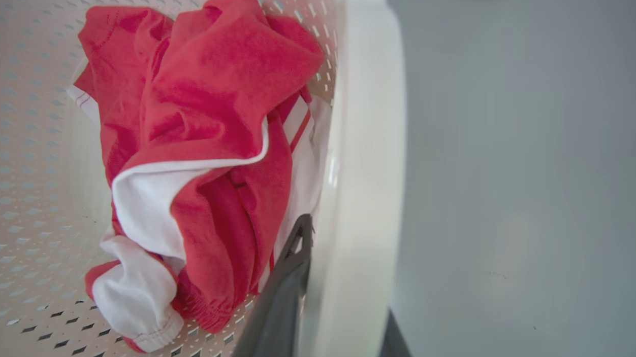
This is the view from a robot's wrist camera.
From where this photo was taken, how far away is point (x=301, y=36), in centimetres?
Somewhere near 12.0 cm.

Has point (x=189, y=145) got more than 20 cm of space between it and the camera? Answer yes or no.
no

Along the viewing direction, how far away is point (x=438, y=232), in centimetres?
Point (x=438, y=232) sits about 17.7 cm away.

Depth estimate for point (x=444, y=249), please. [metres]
Approximately 0.177 m.

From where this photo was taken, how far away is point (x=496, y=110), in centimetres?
It's roughly 16.8 cm from the lens.

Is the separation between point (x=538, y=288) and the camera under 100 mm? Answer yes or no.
no

